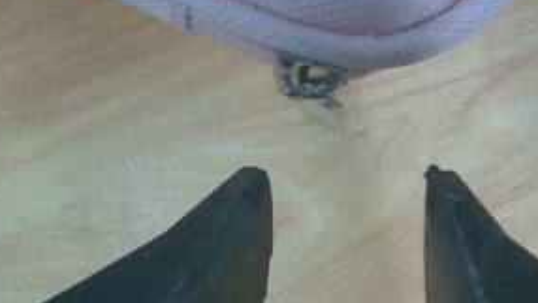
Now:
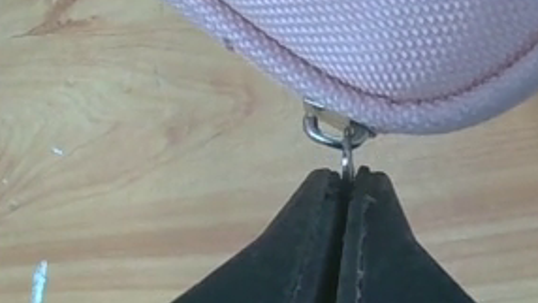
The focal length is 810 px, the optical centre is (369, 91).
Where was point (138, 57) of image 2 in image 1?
[5, 275]
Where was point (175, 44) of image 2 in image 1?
[47, 253]
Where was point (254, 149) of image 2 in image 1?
out of view
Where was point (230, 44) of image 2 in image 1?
moved
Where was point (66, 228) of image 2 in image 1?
out of view
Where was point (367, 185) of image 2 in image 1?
on the gripper
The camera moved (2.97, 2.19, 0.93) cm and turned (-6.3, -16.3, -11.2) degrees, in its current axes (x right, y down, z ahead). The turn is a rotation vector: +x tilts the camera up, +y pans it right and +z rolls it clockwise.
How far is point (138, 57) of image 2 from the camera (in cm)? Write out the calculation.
Match in image 1: (5, 275)
Lens distortion: small
Corrected for the turn = (5, 275) rotated by (6.3, 16.3, 11.2) degrees = (242, 127)
Parallax in x = 242 − 138 = 104 px
Pixels from centre = 242 − 369 = -127 px
Depth = (focal length × move right − pixels from centre × move ahead) ÷ parallax = (810 × 2.97 − (-127) × 0.93) ÷ 104 = (2405.7 − (-118.11)) ÷ 104 = 2523.81 ÷ 104 = 24.3 cm
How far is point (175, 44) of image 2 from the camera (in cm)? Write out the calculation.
Match in image 1: (47, 253)
Lens distortion: small
Corrected for the turn = (47, 253) rotated by (6.3, 16.3, 11.2) degrees = (279, 115)
Parallax in x = 279 − 175 = 104 px
Pixels from centre = 279 − 369 = -90 px
Depth = (focal length × move right − pixels from centre × move ahead) ÷ parallax = (810 × 2.97 − (-90) × 0.93) ÷ 104 = (2405.7 − (-83.7)) ÷ 104 = 2489.4 ÷ 104 = 23.9 cm
